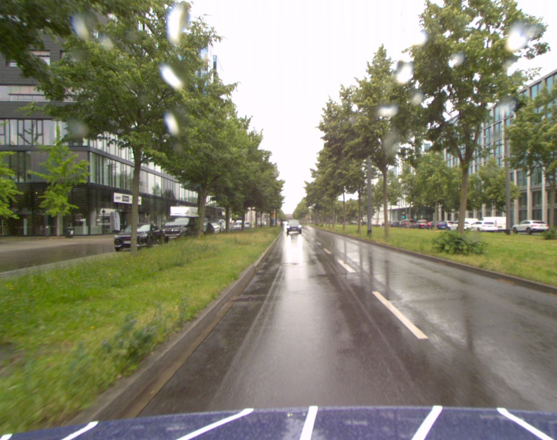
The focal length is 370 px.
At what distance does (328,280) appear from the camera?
36.5 feet

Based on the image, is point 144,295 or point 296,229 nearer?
point 144,295

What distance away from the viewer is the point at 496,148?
69.7 m

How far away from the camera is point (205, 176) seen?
23.4m

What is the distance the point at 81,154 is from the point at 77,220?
20.1 feet

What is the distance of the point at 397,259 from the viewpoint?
16.0 m

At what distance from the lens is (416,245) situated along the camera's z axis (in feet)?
79.9

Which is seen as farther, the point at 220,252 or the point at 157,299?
the point at 220,252

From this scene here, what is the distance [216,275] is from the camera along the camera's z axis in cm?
1010

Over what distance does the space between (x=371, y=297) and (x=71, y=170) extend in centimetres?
3255

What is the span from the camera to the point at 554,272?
35.5 feet

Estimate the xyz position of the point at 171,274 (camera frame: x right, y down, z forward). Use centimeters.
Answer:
(-294, 153, 1060)

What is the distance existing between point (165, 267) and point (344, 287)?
505 cm

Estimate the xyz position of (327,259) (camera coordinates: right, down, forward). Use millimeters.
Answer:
(2381, 1892, 17200)

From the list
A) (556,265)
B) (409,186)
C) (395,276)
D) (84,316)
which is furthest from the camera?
(409,186)

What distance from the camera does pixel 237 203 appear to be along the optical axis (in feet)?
98.1

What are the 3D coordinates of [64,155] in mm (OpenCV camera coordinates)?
(-17946, -5496, 33320)

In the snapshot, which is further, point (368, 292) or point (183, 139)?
point (183, 139)

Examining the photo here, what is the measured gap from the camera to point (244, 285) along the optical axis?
9.70 meters

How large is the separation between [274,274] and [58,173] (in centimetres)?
2913

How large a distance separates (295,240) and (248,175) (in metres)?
17.5

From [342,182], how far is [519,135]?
14.8m

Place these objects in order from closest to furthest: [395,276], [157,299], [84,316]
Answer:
[84,316], [157,299], [395,276]
